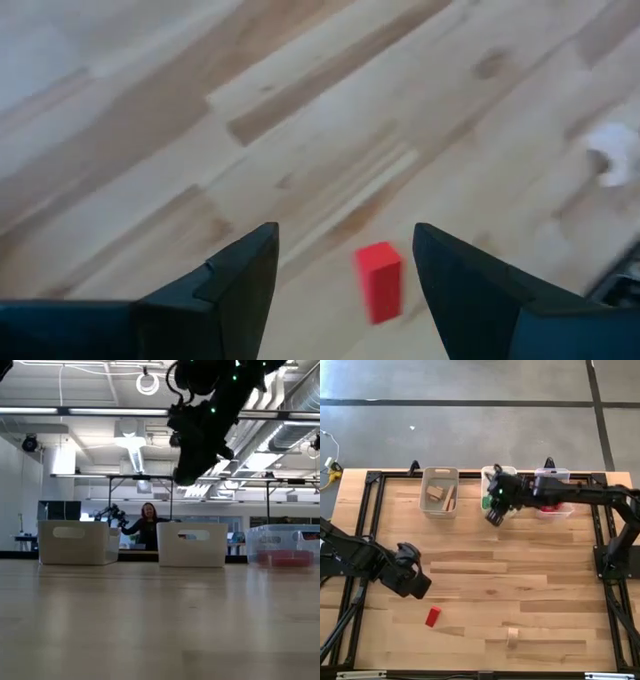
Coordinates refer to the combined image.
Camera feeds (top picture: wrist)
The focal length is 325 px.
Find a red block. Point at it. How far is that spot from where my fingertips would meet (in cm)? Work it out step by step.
Where the fingertips would meet: pixel (352, 239), depth ≈ 11.0 cm
Red block: pixel (380, 282), depth ≈ 25.6 cm
Forward = object depth - fingertip depth = 25.6 - 11.0 = 14.6 cm
Right of the fingertips ≈ 3.6 cm
Down from the fingertips ≈ 5.9 cm
Total distance = sqrt(forward^2 + right^2 + down^2) = sqrt(14.6^2 + 3.6^2 + 5.9^2) = 16.2 cm
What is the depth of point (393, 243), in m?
0.272
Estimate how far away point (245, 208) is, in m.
0.239
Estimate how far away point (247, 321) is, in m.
0.073
